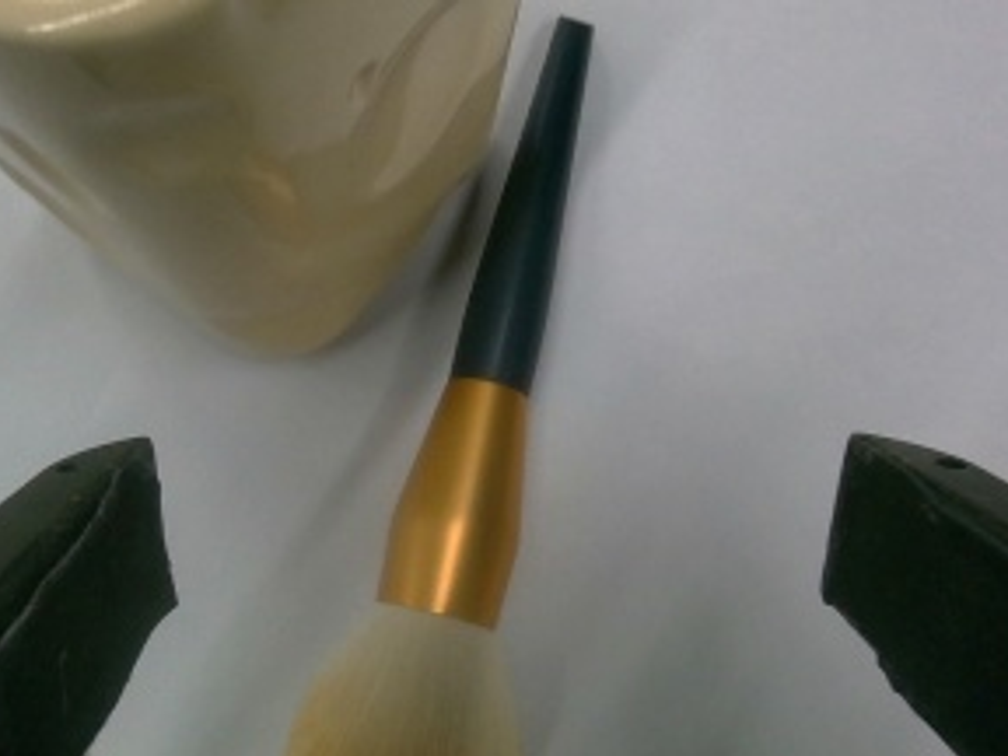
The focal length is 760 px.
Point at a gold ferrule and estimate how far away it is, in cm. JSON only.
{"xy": [456, 523], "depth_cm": 13.7}
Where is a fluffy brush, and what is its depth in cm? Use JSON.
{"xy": [404, 743], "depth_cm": 11.8}
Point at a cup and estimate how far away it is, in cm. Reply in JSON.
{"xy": [243, 134], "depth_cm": 8.0}
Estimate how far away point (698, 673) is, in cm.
15.7
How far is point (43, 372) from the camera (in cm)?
16.6
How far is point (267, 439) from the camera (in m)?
0.164
